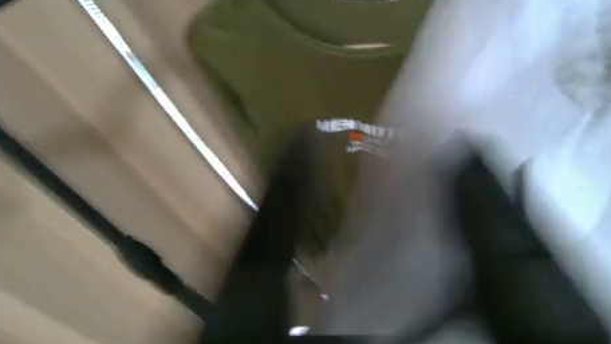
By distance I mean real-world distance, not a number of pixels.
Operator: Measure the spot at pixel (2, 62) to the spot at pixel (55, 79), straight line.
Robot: ~6.0cm.
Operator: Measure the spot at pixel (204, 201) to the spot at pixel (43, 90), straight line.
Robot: ~31.5cm.
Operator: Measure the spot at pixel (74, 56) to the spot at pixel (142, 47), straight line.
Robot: ~8.6cm.
